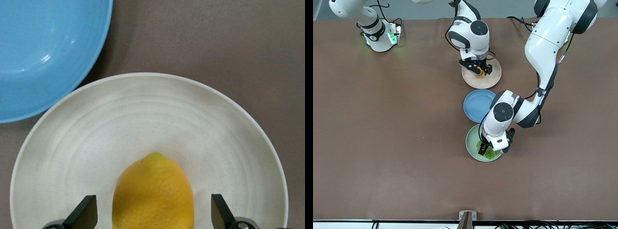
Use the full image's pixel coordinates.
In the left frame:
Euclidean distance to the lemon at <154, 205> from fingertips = 3.6 centimetres
